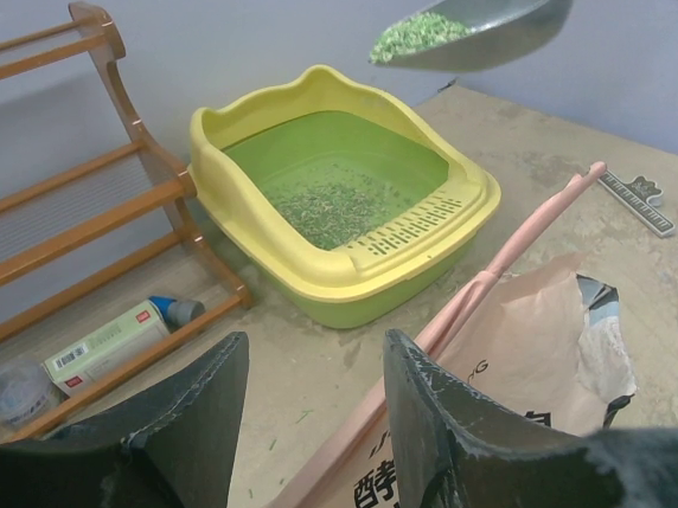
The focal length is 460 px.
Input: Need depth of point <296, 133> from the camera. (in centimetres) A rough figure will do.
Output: ~71 centimetres
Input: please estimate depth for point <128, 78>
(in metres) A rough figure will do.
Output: ~0.55 metres
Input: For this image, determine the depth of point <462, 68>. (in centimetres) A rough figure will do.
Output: ~33 centimetres
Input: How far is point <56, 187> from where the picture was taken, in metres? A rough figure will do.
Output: ~0.50 metres
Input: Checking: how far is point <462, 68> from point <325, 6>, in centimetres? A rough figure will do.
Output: ~43 centimetres
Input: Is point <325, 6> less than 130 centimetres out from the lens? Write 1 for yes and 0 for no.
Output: 1
